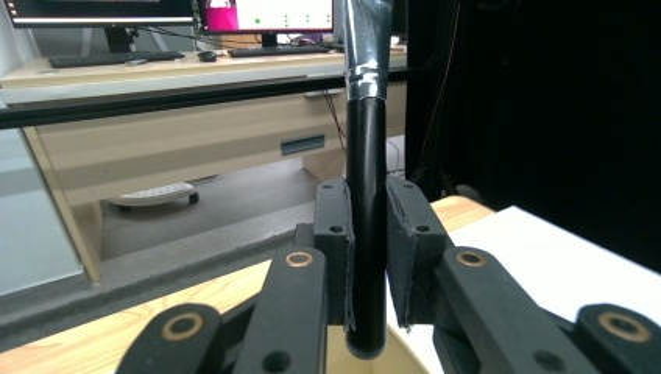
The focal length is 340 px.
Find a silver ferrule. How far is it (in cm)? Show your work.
Location: (359, 42)
Endpoints: (345, 49), (388, 49)
Apparent size = 388 - 345 = 43 px
Real size ≈ 1.4 cm
Distance = focal length · real size / apparent size = 340 · 1.4 / 43 = 11.1 cm
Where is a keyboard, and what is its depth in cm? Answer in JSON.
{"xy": [108, 58], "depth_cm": 123.0}
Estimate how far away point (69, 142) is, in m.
1.058
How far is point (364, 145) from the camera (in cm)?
10.4
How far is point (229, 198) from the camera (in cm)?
182.5
